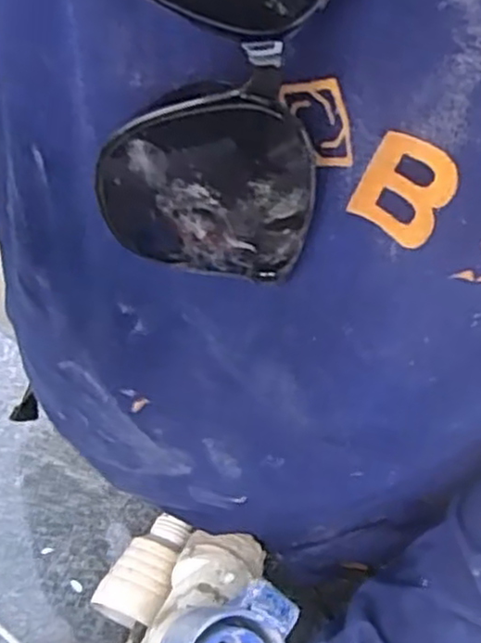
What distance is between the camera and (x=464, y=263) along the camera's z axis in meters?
0.193

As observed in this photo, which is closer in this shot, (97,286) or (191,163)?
(191,163)

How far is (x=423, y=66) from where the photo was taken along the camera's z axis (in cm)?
16.5

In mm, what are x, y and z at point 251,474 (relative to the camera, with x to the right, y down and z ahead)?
(5, 70, 321)

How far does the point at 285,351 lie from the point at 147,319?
0.052 m

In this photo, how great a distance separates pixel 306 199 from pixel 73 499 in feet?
1.206

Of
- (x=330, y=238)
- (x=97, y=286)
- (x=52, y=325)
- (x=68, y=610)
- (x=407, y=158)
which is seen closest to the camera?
(x=407, y=158)

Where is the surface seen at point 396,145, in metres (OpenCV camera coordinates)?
(0.039, -0.042, 0.182)

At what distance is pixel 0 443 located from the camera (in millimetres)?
528

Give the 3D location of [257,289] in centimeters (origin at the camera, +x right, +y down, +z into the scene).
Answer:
(0.6, -1.0, 24.6)

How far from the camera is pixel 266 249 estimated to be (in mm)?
215

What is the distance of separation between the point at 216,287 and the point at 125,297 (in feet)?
0.115

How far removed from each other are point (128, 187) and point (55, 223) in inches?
3.58

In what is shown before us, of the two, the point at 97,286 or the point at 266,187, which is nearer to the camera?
the point at 266,187

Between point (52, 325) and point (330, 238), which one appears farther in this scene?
point (52, 325)

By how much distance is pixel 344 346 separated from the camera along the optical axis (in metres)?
0.232

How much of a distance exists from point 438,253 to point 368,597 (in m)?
0.210

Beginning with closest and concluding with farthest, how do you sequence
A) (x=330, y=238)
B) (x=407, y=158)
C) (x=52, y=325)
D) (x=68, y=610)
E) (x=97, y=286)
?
(x=407, y=158) → (x=330, y=238) → (x=97, y=286) → (x=52, y=325) → (x=68, y=610)

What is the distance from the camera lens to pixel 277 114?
179 mm

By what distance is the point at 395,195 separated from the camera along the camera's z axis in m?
0.193

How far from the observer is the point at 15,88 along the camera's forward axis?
0.259 meters

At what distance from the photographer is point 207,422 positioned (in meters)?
0.302

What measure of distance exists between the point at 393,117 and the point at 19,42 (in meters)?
0.126
